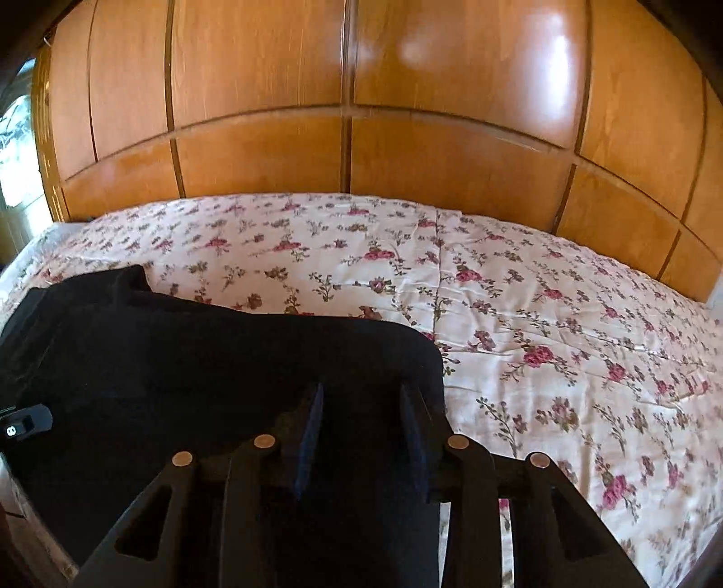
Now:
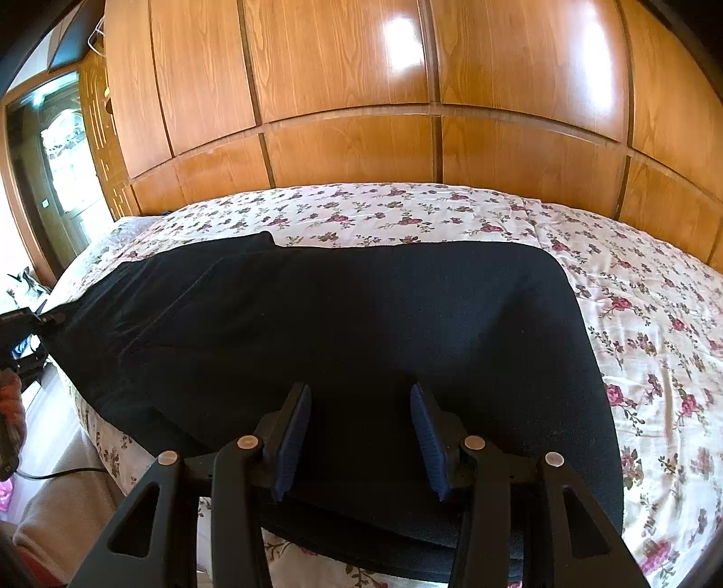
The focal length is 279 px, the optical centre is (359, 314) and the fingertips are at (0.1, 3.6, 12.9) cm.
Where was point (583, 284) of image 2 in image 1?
[486, 329]
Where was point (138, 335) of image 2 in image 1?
[23, 385]
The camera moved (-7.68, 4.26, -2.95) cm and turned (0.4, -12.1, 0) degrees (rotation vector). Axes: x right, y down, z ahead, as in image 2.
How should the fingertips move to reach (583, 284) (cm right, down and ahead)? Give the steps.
Match in image 1: (486, 329)
Lens distortion: too large to triangulate
Depth ≈ 20.0 cm
Right of the camera ≈ 21.2 cm
Down from the camera ≈ -2.9 cm
Offset = (right, down, depth) − fingertips = (21.2, -2.9, 20.0) − (0.1, 3.6, 12.9) = (21.1, -6.5, 7.1) cm
Between the fingers? no
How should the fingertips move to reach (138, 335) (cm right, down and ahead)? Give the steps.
Match in image 1: (23, 385)
Lens distortion: too large to triangulate
Depth ≈ 18.6 cm
Right of the camera ≈ -19.3 cm
Down from the camera ≈ 1.9 cm
Offset = (right, down, depth) − fingertips = (-19.3, 1.9, 18.6) − (0.1, 3.6, 12.9) = (-19.4, -1.7, 5.7) cm
Between the fingers? no
